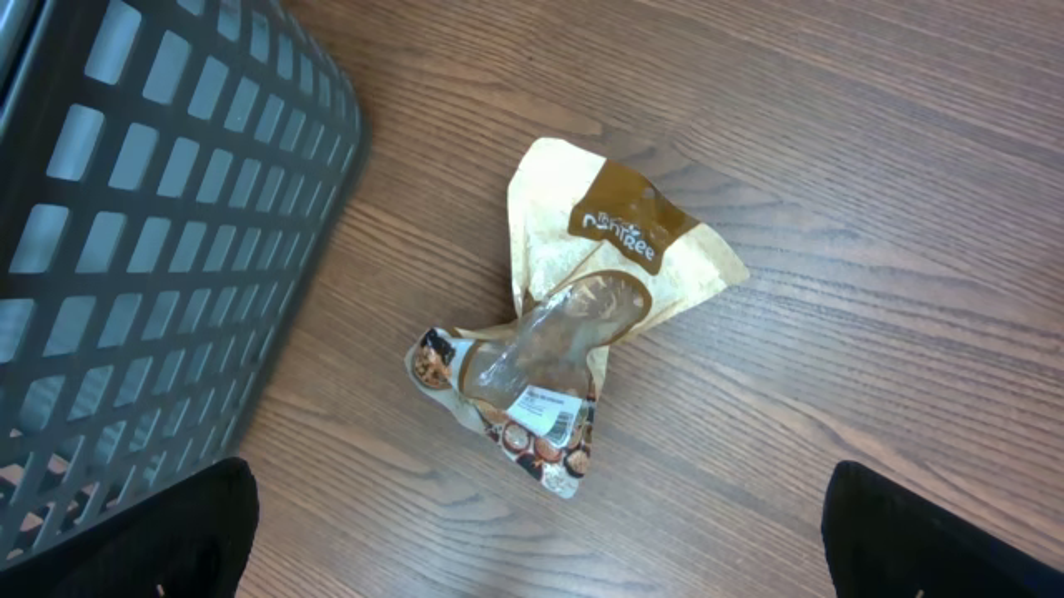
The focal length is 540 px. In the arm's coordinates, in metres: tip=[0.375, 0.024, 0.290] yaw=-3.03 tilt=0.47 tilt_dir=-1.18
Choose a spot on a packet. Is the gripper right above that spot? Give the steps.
Packet: at (619, 263)
Where the gripper would land: (585, 352)
Error right in the image: about 0.019 m
Error up in the image: about 0.055 m
Image right, in the arm's axes = (cos(yaw), sin(yaw)) = (cos(-3.03), sin(-3.03)) = (-0.994, -0.111)
Image up, in the arm's axes = (-sin(yaw), cos(yaw)) = (0.111, -0.994)
Move = error right * image right + error up * image up = 0.019 * (-0.994, -0.111) + 0.055 * (0.111, -0.994) = (-0.013, -0.057) m
Goal = tip + move = (0.375, 0.024) + (-0.013, -0.057) = (0.362, -0.033) m
Length of the move = sqrt((-0.013)^2 + (-0.057)^2) = 0.058 m
Lined up (within 0.02 m)? 0.058 >= 0.02, so no
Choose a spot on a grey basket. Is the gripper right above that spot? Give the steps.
Grey basket: at (187, 133)
Where the gripper would land: (585, 352)
Error right in the image: about -0.172 m
Error up in the image: about 0.105 m
Image right, in the arm's axes = (cos(yaw), sin(yaw)) = (cos(-3.03), sin(-3.03)) = (-0.994, -0.111)
Image up, in the arm's axes = (-sin(yaw), cos(yaw)) = (0.111, -0.994)
Move = error right * image right + error up * image up = -0.172 * (-0.994, -0.111) + 0.105 * (0.111, -0.994) = (0.183, -0.085) m
Goal = tip + move = (0.375, 0.024) + (0.183, -0.085) = (0.558, -0.061) m
Length of the move = sqrt(0.183^2 + (-0.085)^2) = 0.202 m
Lined up (within 0.02 m)? 0.202 >= 0.02, so no
